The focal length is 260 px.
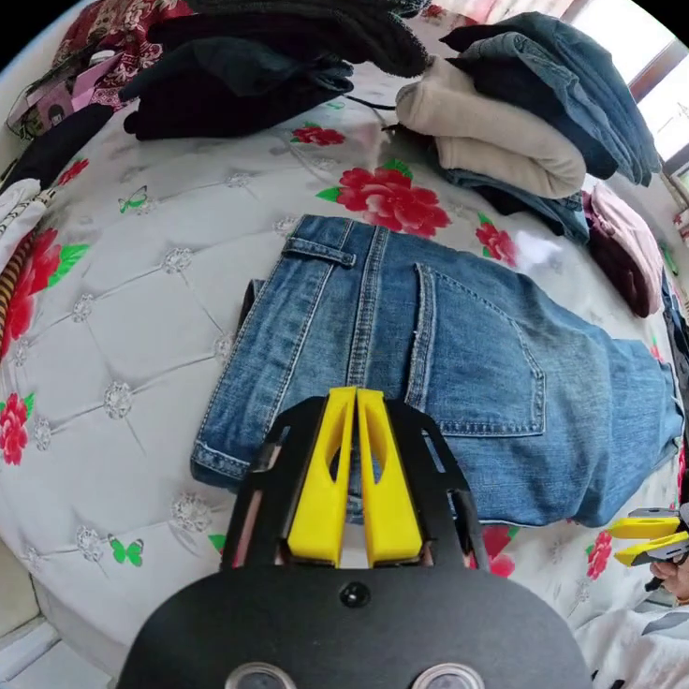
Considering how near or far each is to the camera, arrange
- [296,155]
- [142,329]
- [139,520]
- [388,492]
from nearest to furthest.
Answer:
1. [388,492]
2. [139,520]
3. [142,329]
4. [296,155]

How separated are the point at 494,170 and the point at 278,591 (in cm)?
46.1

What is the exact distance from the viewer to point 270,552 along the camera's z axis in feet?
0.168

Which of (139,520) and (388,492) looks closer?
(388,492)

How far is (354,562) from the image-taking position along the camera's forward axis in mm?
153

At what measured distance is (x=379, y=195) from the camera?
0.987 ft

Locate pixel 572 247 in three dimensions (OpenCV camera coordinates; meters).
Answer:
(0.425, -0.207, 0.373)

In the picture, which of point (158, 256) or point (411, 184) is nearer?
point (158, 256)

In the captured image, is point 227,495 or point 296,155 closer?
point 227,495

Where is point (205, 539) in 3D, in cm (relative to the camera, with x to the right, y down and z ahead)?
(-10.7, 13.8, 14.3)

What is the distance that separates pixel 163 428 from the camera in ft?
0.557

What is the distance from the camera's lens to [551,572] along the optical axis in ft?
0.516

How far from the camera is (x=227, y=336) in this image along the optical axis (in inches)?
8.08

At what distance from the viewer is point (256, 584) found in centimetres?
4.0

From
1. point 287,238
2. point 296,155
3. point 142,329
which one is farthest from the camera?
point 296,155

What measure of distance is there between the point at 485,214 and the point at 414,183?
4.43 inches

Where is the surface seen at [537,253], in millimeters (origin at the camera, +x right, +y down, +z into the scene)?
(291, -153, 330)

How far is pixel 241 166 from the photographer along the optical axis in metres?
0.289

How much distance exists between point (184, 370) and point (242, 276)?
0.314ft

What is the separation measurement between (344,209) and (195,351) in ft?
0.701

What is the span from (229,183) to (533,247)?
1.401ft

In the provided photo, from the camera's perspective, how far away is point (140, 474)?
0.152m

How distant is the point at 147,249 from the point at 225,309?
0.415 feet
